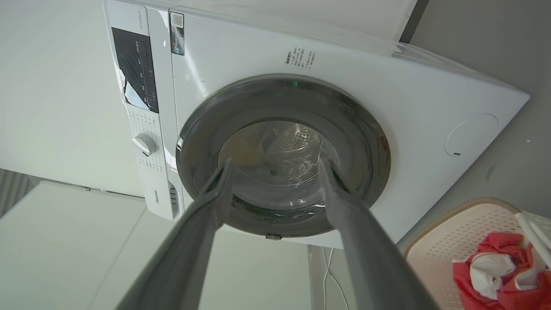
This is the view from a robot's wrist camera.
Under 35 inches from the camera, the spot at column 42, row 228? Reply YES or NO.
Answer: NO
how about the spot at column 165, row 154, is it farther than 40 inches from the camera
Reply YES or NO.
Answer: NO
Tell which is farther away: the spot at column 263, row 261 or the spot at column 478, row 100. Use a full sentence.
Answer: Seen from the camera, of the spot at column 263, row 261 and the spot at column 478, row 100 the further one is the spot at column 263, row 261.
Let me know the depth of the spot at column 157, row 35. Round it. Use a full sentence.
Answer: The scene depth at the spot at column 157, row 35 is 15 inches.
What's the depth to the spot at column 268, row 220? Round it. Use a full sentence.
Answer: The distance from the camera to the spot at column 268, row 220 is 25 inches.
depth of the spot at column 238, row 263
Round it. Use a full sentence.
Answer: The z-distance from the camera to the spot at column 238, row 263 is 51 inches.
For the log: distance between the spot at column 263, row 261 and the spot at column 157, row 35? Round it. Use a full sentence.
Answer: The spot at column 263, row 261 and the spot at column 157, row 35 sit about 53 inches from each other.
